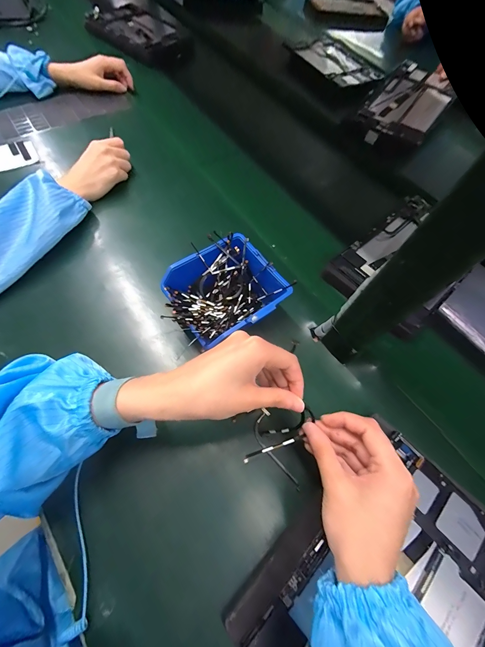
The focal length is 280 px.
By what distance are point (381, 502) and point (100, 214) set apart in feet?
1.64

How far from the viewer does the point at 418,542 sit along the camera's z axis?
0.874 feet

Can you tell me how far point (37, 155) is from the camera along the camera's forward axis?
0.49m

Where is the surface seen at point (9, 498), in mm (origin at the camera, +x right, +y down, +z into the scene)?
(-166, 125, 198)

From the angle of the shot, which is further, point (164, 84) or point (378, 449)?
point (164, 84)

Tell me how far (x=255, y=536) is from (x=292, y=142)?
85.1 centimetres

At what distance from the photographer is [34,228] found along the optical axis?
1.201 ft

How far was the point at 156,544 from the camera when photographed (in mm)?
272

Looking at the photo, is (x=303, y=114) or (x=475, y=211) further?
(x=303, y=114)

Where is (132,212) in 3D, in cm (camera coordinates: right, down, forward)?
(-18.4, -18.5, 46.5)

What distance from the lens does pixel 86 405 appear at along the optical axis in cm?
21.1

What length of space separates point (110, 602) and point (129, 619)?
2.1 centimetres

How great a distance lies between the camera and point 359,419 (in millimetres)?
228

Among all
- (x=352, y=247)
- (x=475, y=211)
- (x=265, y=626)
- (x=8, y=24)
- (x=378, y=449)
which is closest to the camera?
(x=475, y=211)

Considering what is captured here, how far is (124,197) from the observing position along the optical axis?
470mm

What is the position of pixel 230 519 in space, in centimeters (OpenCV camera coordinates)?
(-1.2, 20.0, 28.5)

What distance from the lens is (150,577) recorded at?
0.26m

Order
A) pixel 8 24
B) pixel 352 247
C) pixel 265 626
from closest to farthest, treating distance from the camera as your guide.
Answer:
1. pixel 265 626
2. pixel 352 247
3. pixel 8 24

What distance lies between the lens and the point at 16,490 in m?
0.20

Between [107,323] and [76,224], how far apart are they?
165 mm

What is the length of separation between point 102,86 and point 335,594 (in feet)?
2.73

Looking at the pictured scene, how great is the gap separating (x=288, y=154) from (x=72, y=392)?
0.80 meters

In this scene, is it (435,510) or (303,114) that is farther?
(303,114)
